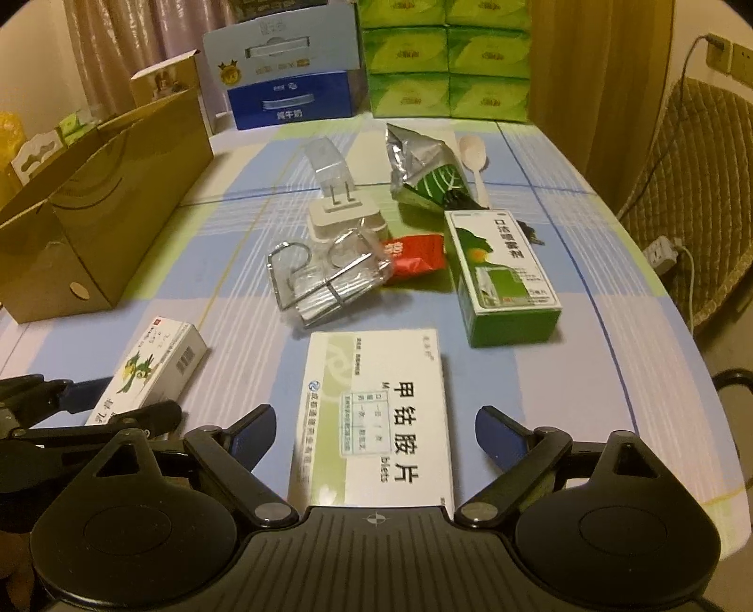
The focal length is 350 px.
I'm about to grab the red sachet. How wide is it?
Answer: Looks like 4 centimetres.
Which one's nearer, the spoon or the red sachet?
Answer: The red sachet sits closer.
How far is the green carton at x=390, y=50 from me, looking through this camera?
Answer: 42 centimetres from the camera.
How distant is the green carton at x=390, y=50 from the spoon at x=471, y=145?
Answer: About 23 centimetres, straight-line.
